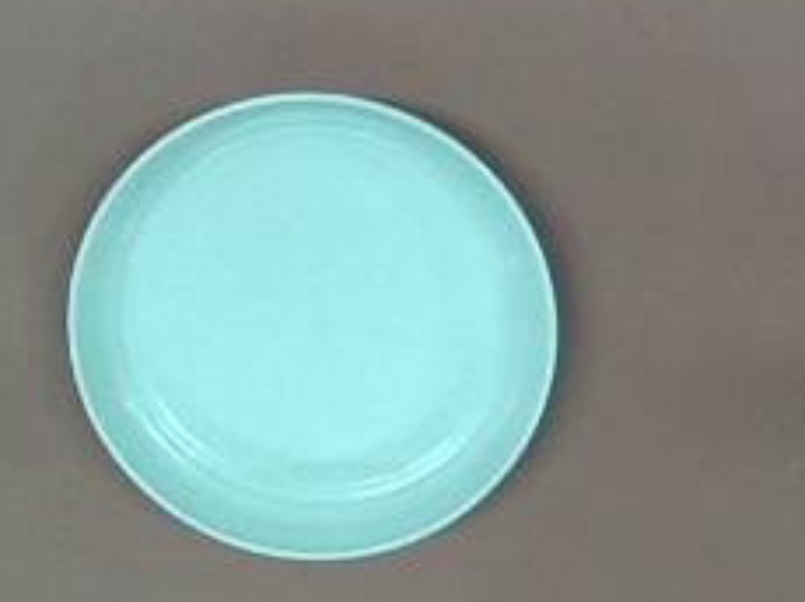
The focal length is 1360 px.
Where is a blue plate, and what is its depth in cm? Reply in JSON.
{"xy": [309, 281], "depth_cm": 56.7}
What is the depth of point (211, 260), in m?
0.564
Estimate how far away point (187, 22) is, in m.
0.549
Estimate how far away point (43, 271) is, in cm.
57.3
